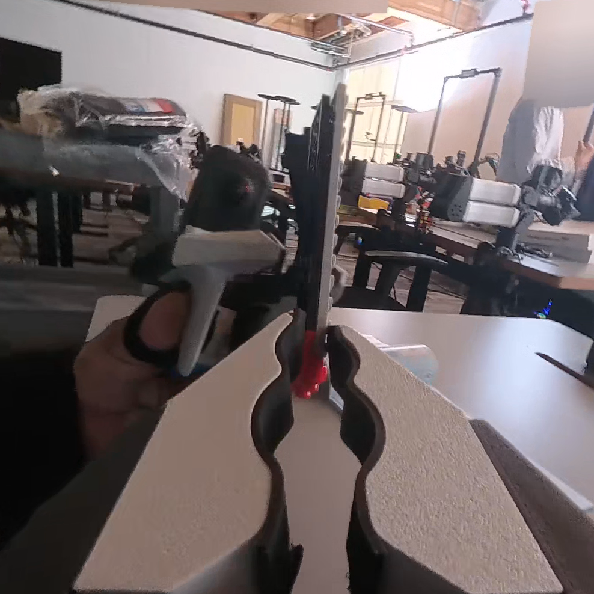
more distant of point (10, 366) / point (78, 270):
point (78, 270)
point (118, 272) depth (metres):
2.70
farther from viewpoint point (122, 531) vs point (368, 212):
point (368, 212)
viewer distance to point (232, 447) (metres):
0.09
